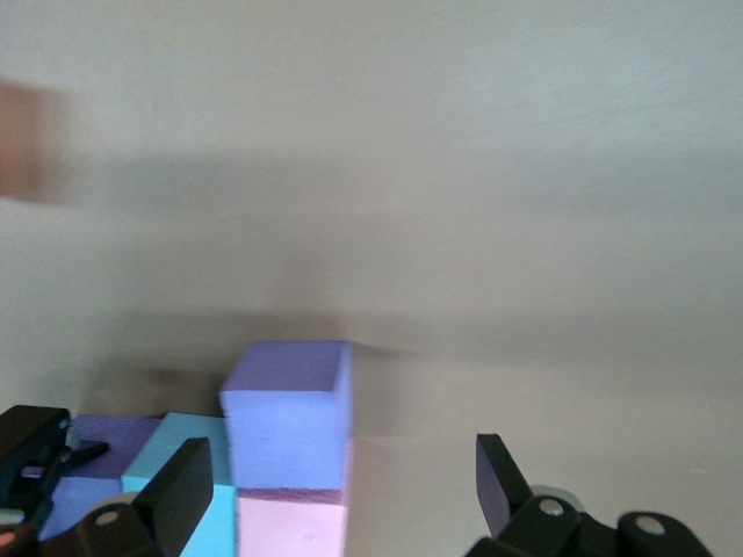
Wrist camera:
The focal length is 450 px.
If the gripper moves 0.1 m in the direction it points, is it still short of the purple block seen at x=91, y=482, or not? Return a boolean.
False
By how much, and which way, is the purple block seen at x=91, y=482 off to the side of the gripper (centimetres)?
It's 13.5 cm to the left.
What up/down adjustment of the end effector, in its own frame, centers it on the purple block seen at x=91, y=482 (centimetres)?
Go 5.2 cm down.
